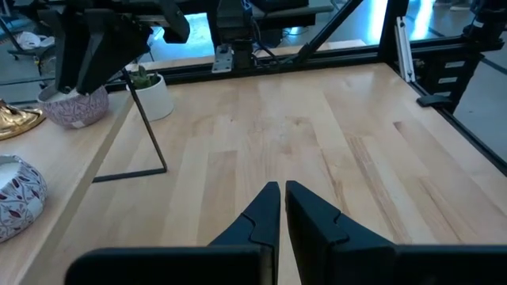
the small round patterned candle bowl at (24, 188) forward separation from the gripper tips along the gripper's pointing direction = 0.051 m
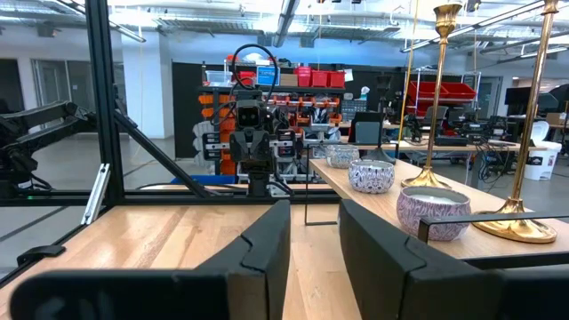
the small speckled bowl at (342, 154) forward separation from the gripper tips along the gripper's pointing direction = 0.390 m
